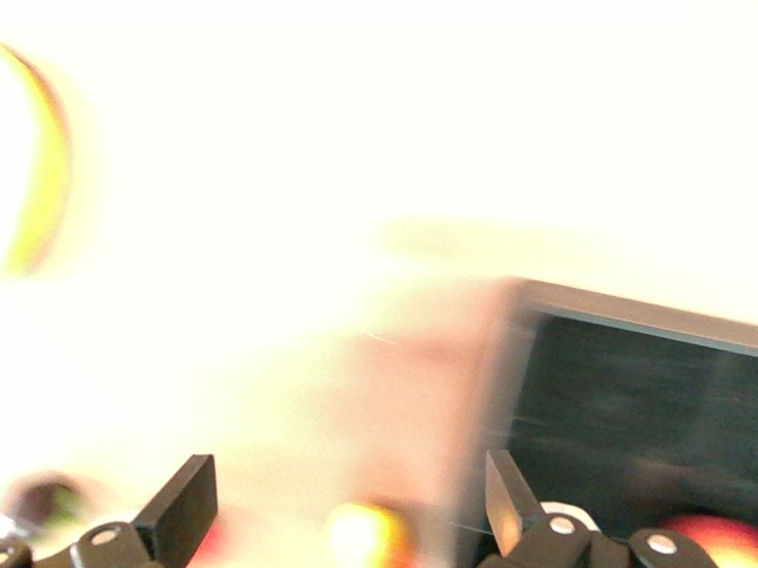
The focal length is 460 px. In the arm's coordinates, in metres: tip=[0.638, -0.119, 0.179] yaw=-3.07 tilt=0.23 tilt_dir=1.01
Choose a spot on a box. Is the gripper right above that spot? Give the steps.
Box: pixel (640, 404)
Spot straight below the gripper: (402, 304)
Gap right in the image: about 0.175 m
Gap up in the image: about -0.073 m
Image right, in the arm's axes = (cos(yaw), sin(yaw)) = (cos(-3.07), sin(-3.07)) = (-0.997, -0.072)
Image up, in the arm's axes = (-sin(yaw), cos(yaw)) = (0.072, -0.997)
Move = gap right * image right + gap up * image up = 0.175 * (-0.997, -0.072) + (-0.073) * (0.072, -0.997) = (-0.180, 0.060) m
Goal = tip + move = (0.638, -0.119) + (-0.180, 0.060) = (0.458, -0.059) m
Distance to move = sqrt((-0.180)^2 + 0.060^2) = 0.190 m
Lined up (within 0.02 m)? 0.190 >= 0.02, so no
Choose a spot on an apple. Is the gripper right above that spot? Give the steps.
Apple: pixel (717, 539)
Spot straight below the gripper: (402, 304)
Gap right in the image: about 0.224 m
Gap up in the image: about -0.158 m
Image right, in the arm's axes = (cos(yaw), sin(yaw)) = (cos(-3.07), sin(-3.07)) = (-0.997, -0.072)
Image up, in the arm's axes = (-sin(yaw), cos(yaw)) = (0.072, -0.997)
Move = gap right * image right + gap up * image up = 0.224 * (-0.997, -0.072) + (-0.158) * (0.072, -0.997) = (-0.235, 0.141) m
Goal = tip + move = (0.638, -0.119) + (-0.235, 0.141) = (0.403, 0.022) m
Distance to move = sqrt((-0.235)^2 + 0.141^2) = 0.274 m
Lined up (within 0.02 m)? 0.274 >= 0.02, so no
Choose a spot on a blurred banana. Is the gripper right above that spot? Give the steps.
Blurred banana: pixel (36, 178)
Spot straight below the gripper: (402, 304)
Gap right in the image: about -0.283 m
Gap up in the image: about 0.097 m
Image right, in the arm's axes = (cos(yaw), sin(yaw)) = (cos(-3.07), sin(-3.07)) = (-0.997, -0.072)
Image up, in the arm's axes = (-sin(yaw), cos(yaw)) = (0.072, -0.997)
Move = gap right * image right + gap up * image up = -0.283 * (-0.997, -0.072) + 0.097 * (0.072, -0.997) = (0.289, -0.076) m
Goal = tip + move = (0.638, -0.119) + (0.289, -0.076) = (0.927, -0.195) m
Distance to move = sqrt(0.289^2 + (-0.076)^2) = 0.299 m
Lined up (within 0.02 m)? 0.299 >= 0.02, so no
